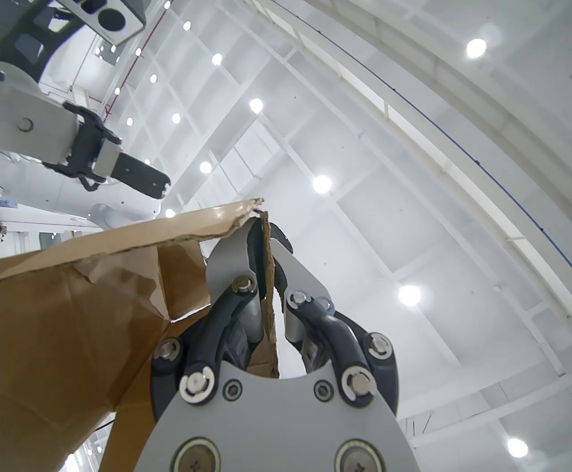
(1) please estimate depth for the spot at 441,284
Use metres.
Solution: 4.11 m, roughly.
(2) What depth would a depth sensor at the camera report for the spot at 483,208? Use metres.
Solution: About 3.66 m.
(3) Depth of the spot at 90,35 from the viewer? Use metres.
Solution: Its depth is about 5.16 m.
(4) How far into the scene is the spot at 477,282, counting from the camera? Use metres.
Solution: Approximately 3.85 m.
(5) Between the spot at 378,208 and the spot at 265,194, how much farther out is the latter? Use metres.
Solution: By about 1.16 m.
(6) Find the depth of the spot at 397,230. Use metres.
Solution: I'd estimate 4.53 m.
